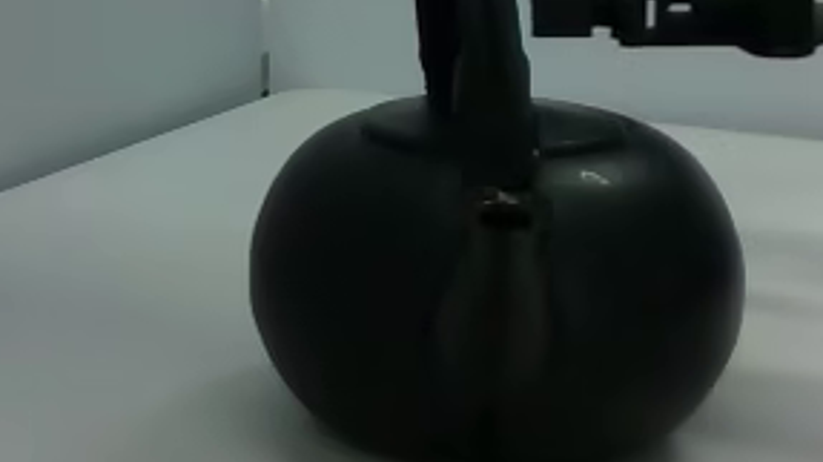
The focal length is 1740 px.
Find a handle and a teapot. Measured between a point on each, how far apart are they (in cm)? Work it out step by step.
Handle: at (474, 55), depth ≈ 43.2 cm
Teapot: at (500, 276), depth ≈ 41.9 cm
Offset across the image ≈ 5.4 cm
Depth offset = 43.2 − 41.9 = 1.3 cm
Total distance = √(offset across the image² + depth offset²) = √(5.4² + 1.3²) = 5.6 cm
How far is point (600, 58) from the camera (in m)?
0.882
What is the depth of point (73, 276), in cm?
64.0
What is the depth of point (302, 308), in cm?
46.5
